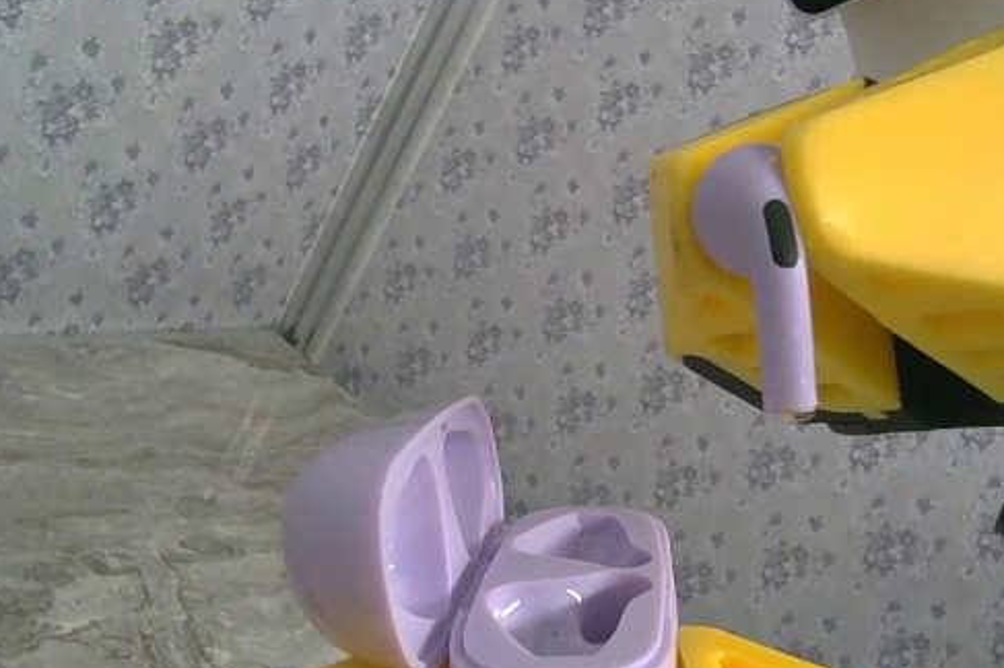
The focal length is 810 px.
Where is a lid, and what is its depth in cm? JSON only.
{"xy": [355, 502], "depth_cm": 6.7}
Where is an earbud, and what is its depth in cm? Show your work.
Location: (745, 223)
Endpoints: (726, 154), (794, 413)
Size in pixels = sqrt((794 - 726)^2 + (413 - 154)^2) = 268 px
Physical size: about 3.1 cm
Depth = focal length * physical size / size in pixels = 810 * 3.1 / 268 = 9.4 cm
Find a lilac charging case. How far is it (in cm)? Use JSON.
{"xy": [547, 609], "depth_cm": 7.9}
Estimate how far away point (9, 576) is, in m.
0.40
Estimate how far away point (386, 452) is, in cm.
7.3
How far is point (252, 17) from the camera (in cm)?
62.2
